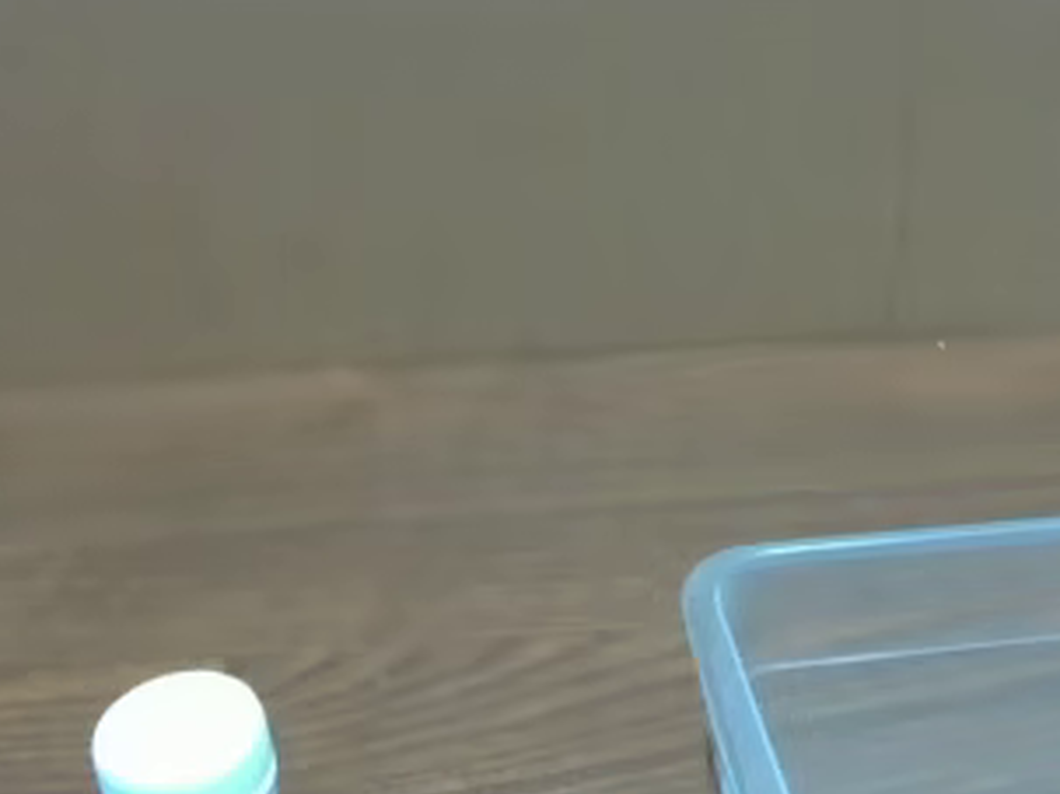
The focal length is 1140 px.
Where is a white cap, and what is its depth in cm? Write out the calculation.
Pixel: (180, 743)
Opposite edges: (104, 788), (270, 747)
Apparent span = √((270 - 104)² + (788 - 747)²) = 171 px
Actual span ≈ 2.8 cm
Distance = focal length · actual span / apparent span = 1140 · 2.8 / 171 = 18.7 cm
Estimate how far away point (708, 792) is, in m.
0.34
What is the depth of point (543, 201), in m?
0.58
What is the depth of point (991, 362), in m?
0.60
